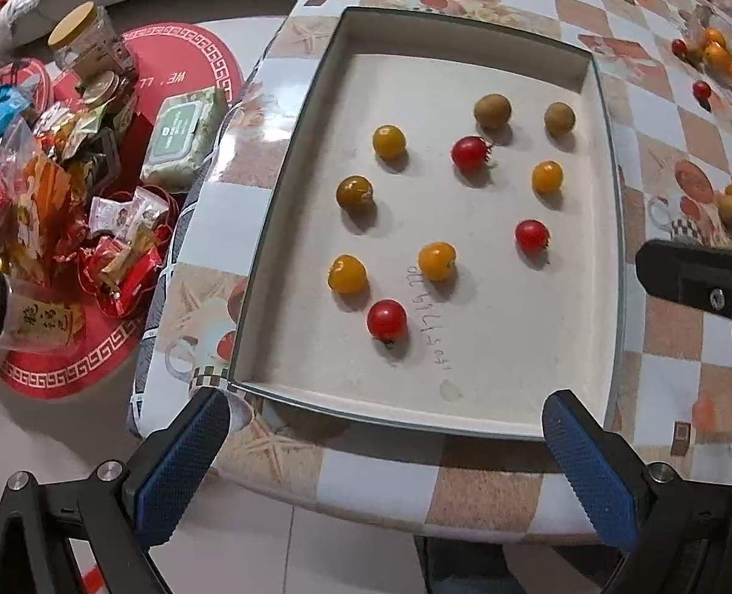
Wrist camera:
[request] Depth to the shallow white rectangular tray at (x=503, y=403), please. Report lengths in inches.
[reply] 8.1
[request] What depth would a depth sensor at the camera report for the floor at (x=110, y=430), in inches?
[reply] 30.3
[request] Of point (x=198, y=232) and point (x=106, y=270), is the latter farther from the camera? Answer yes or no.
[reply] yes
